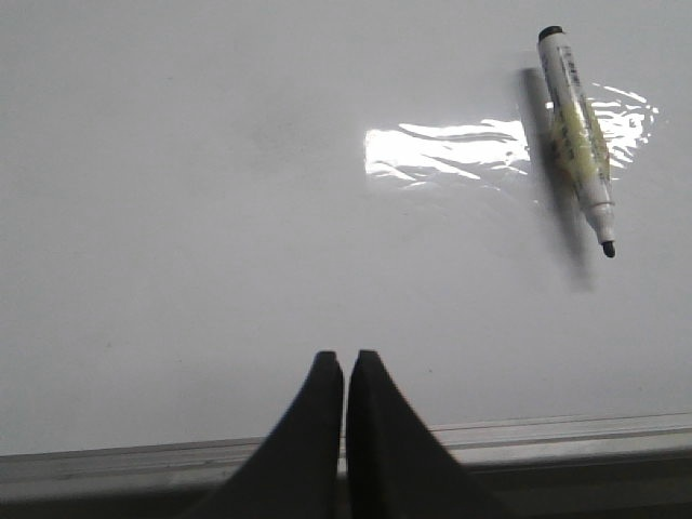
**how much to nudge the hand left or right for the marker seen at (580, 146)
Options: right: 0.117 m | left: 0.117 m**
right: 0.117 m

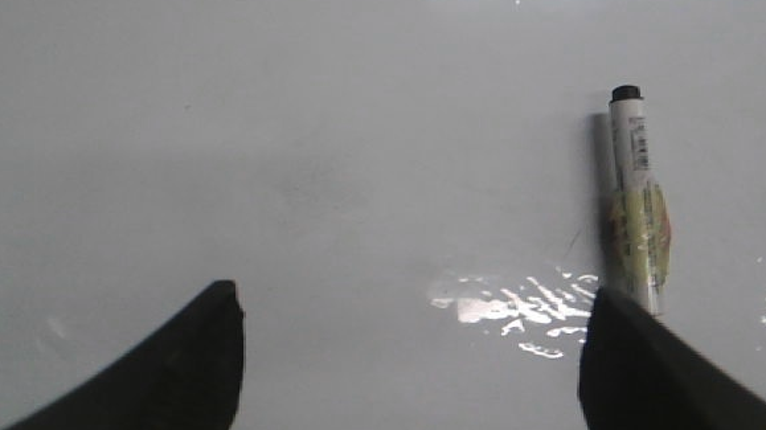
**how much to nudge the hand left or right for the marker seen at (640, 217)
Options: left: 0.105 m | right: 0.105 m**
right: 0.105 m

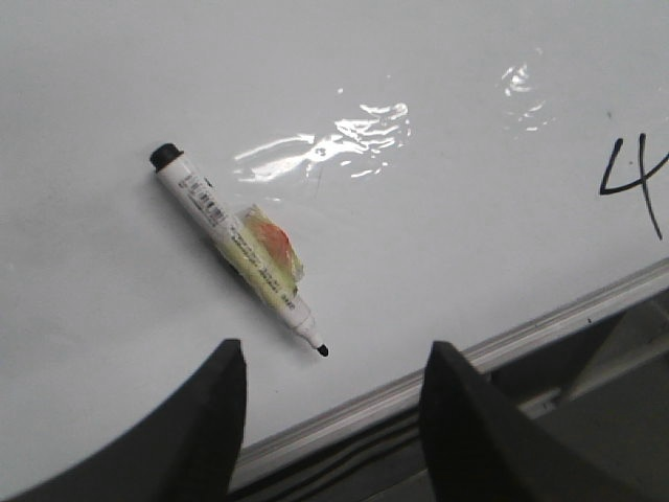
**how much to nudge the hand left or right for the marker seen at (235, 241)
Options: right: 0.044 m | left: 0.044 m**
left: 0.044 m

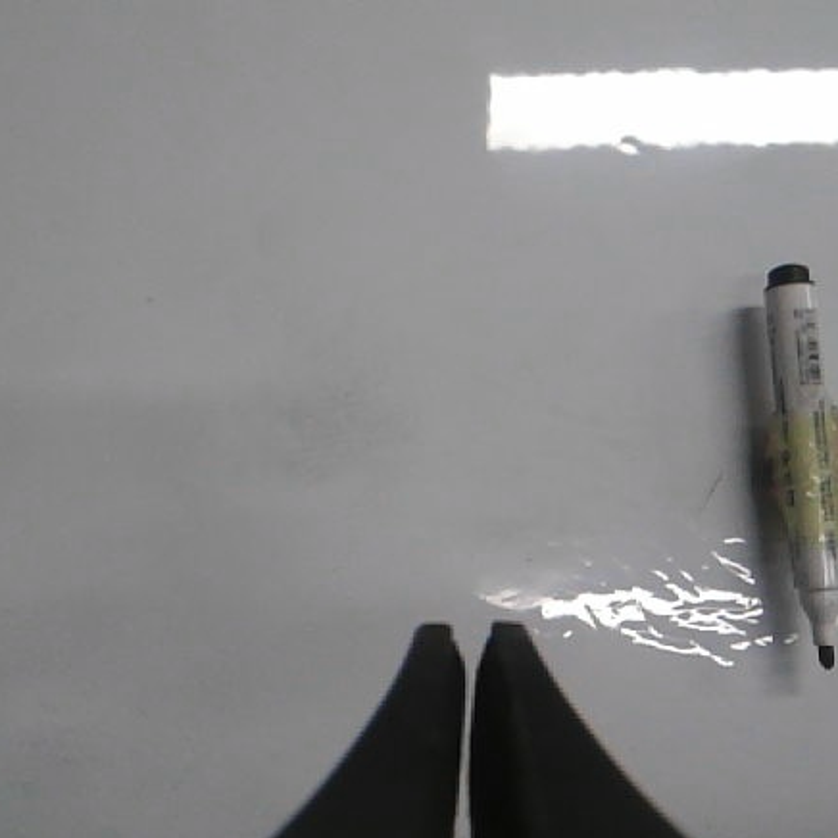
**how much to nudge the hand left or right for the marker seen at (806, 450)
Options: right: 0.108 m | left: 0.108 m**
right: 0.108 m

